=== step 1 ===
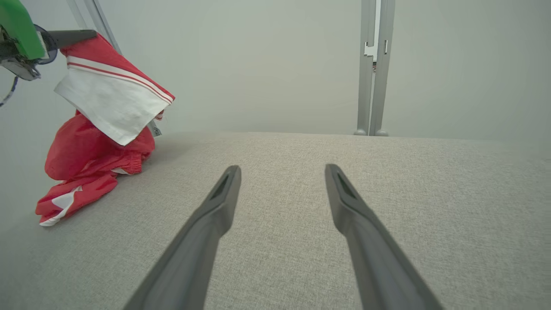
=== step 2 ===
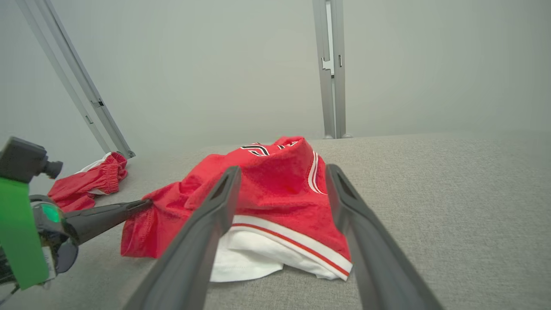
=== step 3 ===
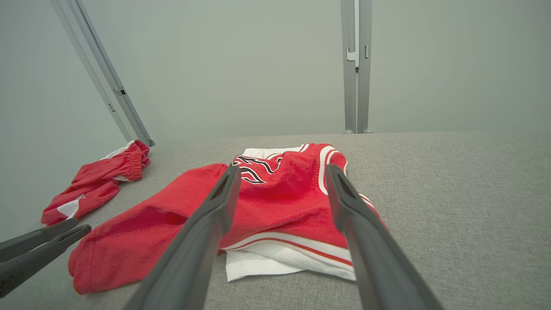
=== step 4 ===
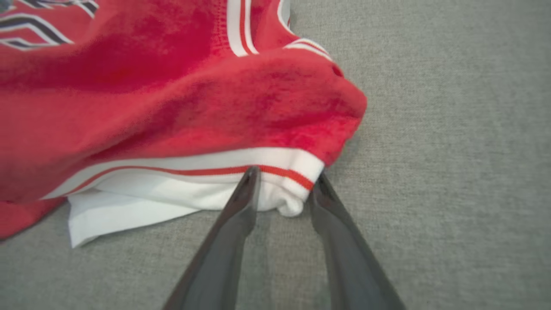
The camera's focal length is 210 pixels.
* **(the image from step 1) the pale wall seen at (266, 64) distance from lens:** 70 cm.
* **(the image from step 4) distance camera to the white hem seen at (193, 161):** 11 cm.
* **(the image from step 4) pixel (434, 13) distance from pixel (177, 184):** 21 cm.
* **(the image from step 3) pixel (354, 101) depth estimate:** 69 cm.
